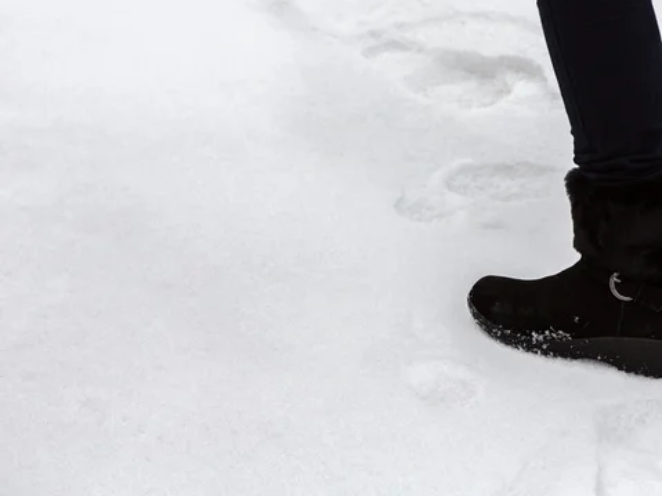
The physical length of the footprint in snow located at [463, 58] comes to roughly 0.29 m.
Of the two, the black boot located at [612, 281] and the footprint in snow located at [463, 58], the farther is the footprint in snow.
A straight line from the footprint in snow located at [463, 58] to the fur trim on boot located at [640, 225] would be 0.73 m long.
